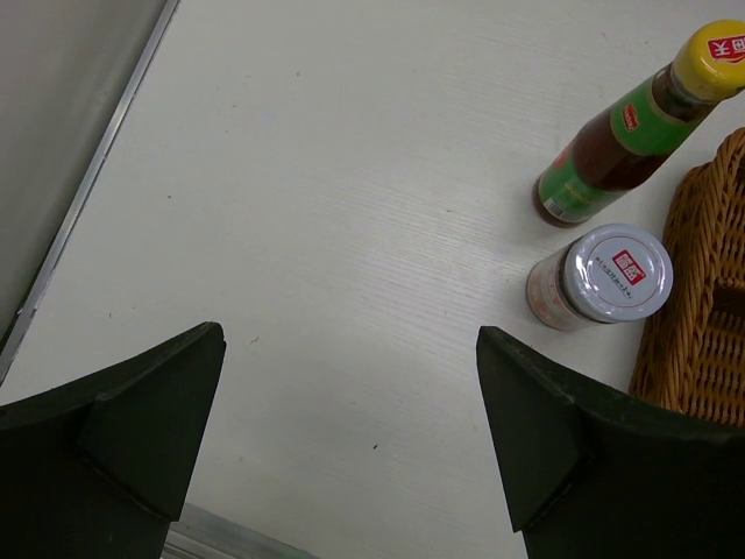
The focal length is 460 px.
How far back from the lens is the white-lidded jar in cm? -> 28 centimeters
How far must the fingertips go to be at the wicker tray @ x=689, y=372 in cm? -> 27 centimeters
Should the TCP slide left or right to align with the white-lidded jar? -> Right
